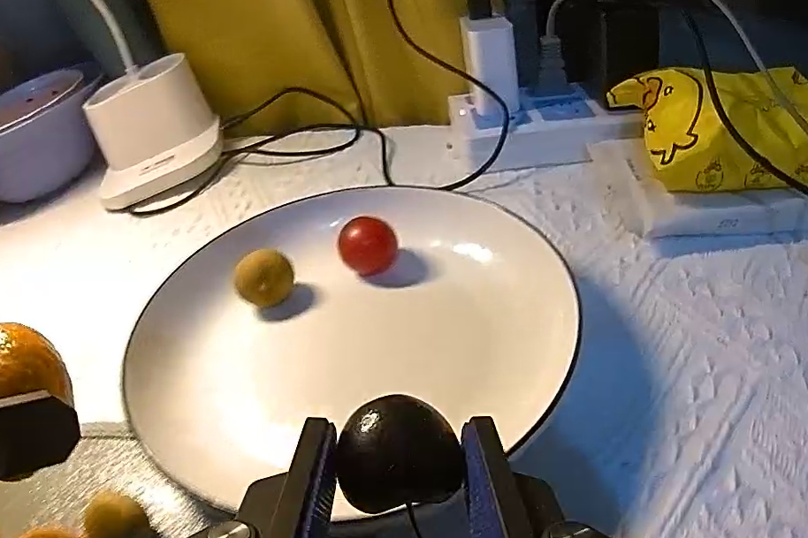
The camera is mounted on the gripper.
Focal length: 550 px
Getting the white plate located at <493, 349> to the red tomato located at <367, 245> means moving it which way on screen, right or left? Left
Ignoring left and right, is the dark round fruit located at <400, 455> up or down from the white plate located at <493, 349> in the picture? Down
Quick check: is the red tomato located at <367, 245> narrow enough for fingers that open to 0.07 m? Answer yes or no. Yes
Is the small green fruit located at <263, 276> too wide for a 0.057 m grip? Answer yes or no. No
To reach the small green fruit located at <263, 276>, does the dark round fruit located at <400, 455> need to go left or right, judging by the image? Left
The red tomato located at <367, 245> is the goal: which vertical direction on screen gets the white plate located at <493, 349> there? Up
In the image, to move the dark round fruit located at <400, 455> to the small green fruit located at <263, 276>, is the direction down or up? Up
